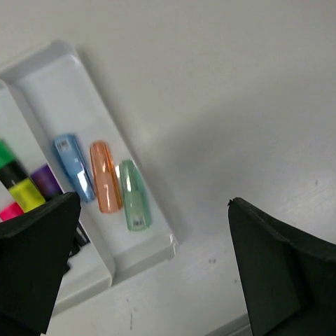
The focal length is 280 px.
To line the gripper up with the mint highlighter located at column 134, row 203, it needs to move 3.0 centimeters left.
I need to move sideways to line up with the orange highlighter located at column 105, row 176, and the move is 6.2 centimeters left.
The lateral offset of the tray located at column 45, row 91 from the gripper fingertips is 13.7 centimeters left.
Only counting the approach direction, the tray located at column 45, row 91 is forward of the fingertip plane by 19.6 centimeters.
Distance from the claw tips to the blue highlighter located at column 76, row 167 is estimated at 19.4 centimeters.
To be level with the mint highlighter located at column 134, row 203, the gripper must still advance 9.7 centimeters.
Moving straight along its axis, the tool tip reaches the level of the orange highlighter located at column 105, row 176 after 11.2 centimeters.
